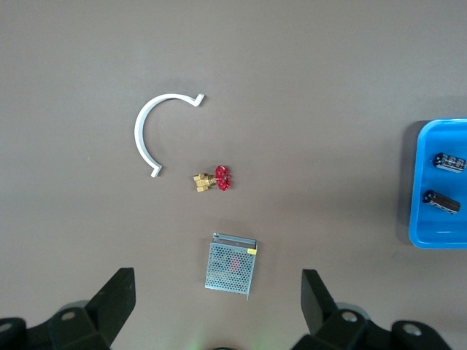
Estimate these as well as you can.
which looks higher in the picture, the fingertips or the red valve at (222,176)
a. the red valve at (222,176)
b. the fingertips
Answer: a. the red valve at (222,176)
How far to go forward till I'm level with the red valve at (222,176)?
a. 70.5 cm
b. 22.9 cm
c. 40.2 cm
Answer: c. 40.2 cm
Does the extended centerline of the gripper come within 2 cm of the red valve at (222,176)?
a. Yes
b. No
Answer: b. No
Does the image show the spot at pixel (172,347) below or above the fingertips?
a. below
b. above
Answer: a. below
